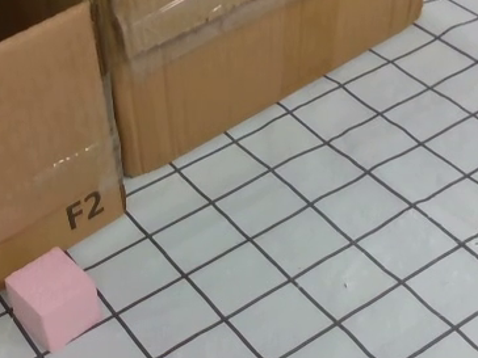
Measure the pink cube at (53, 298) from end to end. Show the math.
Actual span ≈ 4.9 cm
Opposite edges: (29, 263), (79, 334)
Span in pixels = √((79 − 29)² + (334 − 263)²) = 87 px
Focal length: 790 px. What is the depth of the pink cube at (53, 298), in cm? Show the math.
Depth = focal length × actual span ÷ span in pixels = 790 × 4.9 ÷ 87 = 44.5 cm
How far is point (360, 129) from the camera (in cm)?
55.0
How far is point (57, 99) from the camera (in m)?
0.414
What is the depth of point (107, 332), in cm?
45.1
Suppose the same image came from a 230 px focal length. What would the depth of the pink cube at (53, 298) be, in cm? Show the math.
Depth = focal length × actual span ÷ span in pixels = 230 × 4.9 ÷ 87 = 13.0 cm
